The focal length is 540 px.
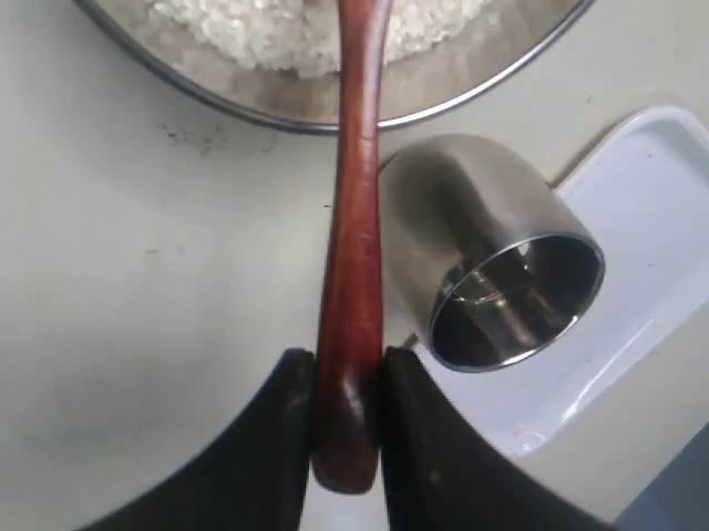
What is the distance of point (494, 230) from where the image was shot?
173mm

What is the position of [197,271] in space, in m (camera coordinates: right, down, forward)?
(-0.066, 0.012, 0.233)

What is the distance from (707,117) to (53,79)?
289mm

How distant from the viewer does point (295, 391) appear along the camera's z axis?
0.10 meters

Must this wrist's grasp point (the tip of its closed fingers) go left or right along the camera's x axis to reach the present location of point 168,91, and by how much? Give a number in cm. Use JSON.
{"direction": "left", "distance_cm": 6.0}

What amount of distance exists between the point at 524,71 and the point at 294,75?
119 mm

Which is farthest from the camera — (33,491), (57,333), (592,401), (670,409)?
(670,409)

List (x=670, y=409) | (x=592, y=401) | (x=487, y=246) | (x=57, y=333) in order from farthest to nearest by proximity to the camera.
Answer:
(x=670, y=409) → (x=592, y=401) → (x=57, y=333) → (x=487, y=246)

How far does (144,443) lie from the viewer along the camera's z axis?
29.3 centimetres

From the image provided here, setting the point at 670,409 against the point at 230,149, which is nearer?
the point at 230,149

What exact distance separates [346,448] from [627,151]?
0.23 meters

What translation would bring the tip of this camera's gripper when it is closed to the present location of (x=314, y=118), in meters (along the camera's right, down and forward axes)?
(-0.009, -0.062, 0.014)

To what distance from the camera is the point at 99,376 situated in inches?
9.92

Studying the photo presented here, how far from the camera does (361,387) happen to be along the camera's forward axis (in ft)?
0.34

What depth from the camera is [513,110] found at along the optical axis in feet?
0.76

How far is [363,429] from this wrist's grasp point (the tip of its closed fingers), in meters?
0.02

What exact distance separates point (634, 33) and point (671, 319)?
0.24m

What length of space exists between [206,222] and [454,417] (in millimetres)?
155

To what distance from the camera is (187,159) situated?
19.9 centimetres

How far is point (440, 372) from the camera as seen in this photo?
0.34 m

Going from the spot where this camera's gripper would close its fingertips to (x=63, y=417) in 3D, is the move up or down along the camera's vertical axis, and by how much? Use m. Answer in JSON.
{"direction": "down", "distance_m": 0.051}

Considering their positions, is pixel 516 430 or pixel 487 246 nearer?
pixel 487 246

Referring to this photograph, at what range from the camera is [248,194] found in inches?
8.54

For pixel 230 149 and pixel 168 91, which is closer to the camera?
pixel 168 91

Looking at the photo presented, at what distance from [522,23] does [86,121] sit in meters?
0.14

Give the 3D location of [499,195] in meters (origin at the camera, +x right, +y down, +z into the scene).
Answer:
(0.049, -0.016, 0.183)

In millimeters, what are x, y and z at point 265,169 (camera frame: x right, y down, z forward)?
(-34, -28, 212)
